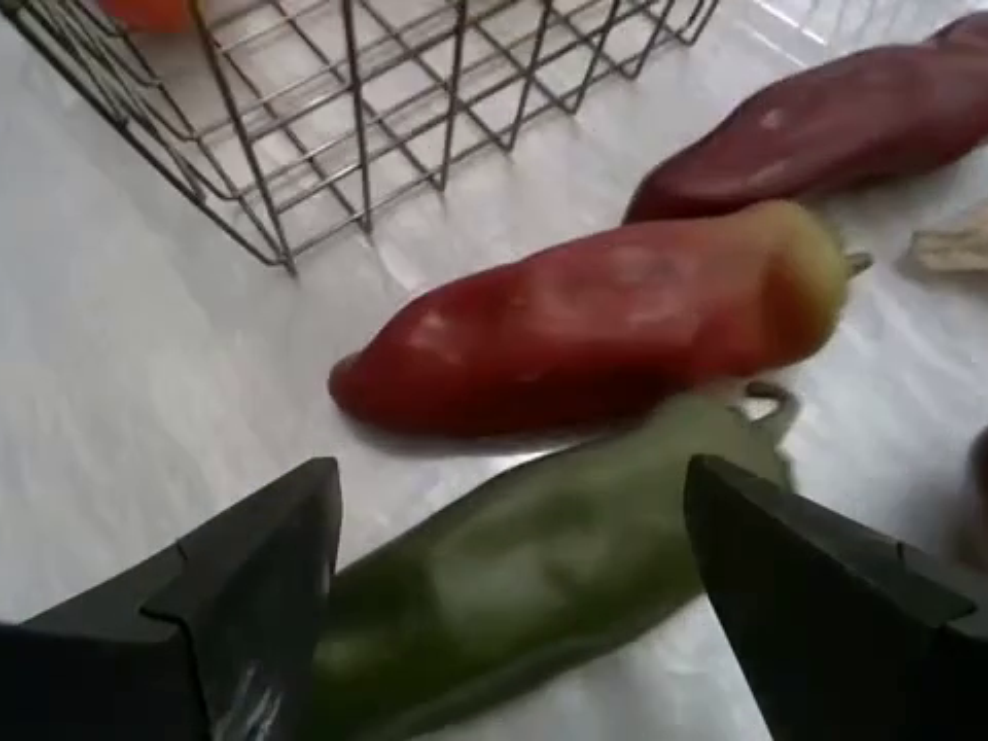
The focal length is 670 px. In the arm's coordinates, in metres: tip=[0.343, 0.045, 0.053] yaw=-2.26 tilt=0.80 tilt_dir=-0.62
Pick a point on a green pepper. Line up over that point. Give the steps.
Green pepper: pixel (538, 556)
Going straight down, the gripper lands at: (506, 523)
Gap right in the picture ≈ 0.006 m
Gap up in the picture ≈ -0.007 m
Picture right, in the arm's axes = (cos(yaw), sin(yaw)) = (cos(-2.26), sin(-2.26)) = (-0.636, -0.772)
Picture up, in the arm's axes = (-sin(yaw), cos(yaw)) = (0.772, -0.636)
Move = gap right × picture right + gap up × picture up = 0.006 × (-0.636, -0.772) + (-0.007) × (0.772, -0.636) = (-0.009, 0.000) m
Target = tip + move = (0.343, 0.045) + (-0.009, 0.000) = (0.334, 0.045) m
Length of the move = √((-0.009)² + 0.000²) = 0.009 m
Lined up to begin with (within 0.02 m)? 0.009 < 0.02, so yes
